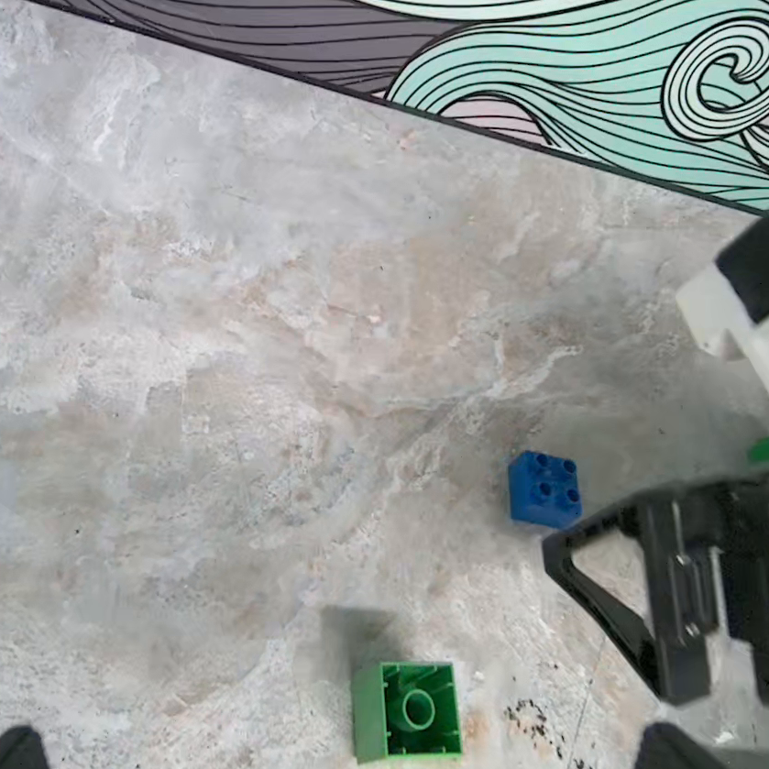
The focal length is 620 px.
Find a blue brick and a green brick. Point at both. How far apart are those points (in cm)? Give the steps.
Blue brick: pixel (539, 477), depth ≈ 34.2 cm
Green brick: pixel (404, 694), depth ≈ 24.9 cm
Difference across the image ≈ 10.9 cm
Depth difference = 34.2 - 24.9 = 9.3 cm
Straight-line distance = √(difference across the image² + depth difference²) = √(10.9² + 9.3²) = 14.3 cm
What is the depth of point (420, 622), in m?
0.301
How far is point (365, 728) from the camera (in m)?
0.256
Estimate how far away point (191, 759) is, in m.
0.249
